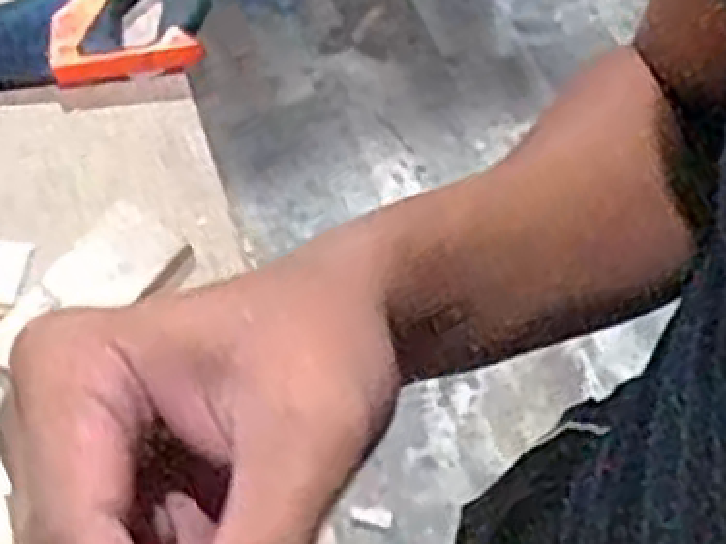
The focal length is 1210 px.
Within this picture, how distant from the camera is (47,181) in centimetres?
89.1

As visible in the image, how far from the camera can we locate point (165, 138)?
89.7 cm

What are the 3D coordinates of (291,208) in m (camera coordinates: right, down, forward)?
(-0.100, -0.089, 1.666)

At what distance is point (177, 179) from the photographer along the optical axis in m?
0.870

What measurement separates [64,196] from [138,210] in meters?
0.063

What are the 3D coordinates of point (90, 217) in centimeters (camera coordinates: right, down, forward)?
(-19.8, -3.9, 86.5)

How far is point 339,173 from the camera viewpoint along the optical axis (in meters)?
1.743

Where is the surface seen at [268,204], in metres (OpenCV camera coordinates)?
(-0.134, -0.095, 1.682)

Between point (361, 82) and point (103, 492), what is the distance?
1711mm

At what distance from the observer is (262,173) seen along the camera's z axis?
177.9 cm

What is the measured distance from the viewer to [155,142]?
89.5 centimetres

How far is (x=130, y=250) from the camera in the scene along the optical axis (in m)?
0.850

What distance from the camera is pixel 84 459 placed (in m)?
0.240

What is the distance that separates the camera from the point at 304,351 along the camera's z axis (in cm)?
26.7
